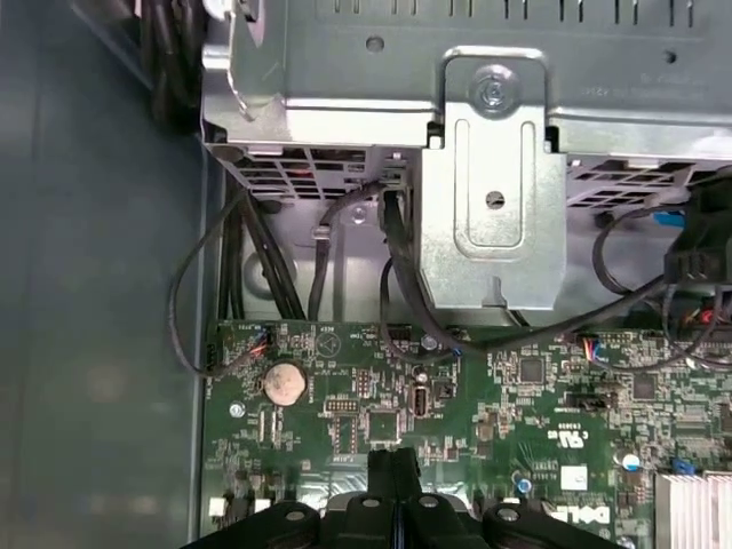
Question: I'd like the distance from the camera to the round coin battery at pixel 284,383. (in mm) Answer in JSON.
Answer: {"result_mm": 220}

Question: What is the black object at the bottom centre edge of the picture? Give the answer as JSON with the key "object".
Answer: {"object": "robot gripper"}

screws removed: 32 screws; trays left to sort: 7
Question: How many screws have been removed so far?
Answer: 32 screws

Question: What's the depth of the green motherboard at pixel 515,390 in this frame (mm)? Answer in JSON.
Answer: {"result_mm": 228}

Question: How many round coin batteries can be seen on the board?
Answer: There is one coin battery on the board.

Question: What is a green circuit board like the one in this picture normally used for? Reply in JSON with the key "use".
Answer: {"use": "connecting a computer's electronic parts so they can work together"}

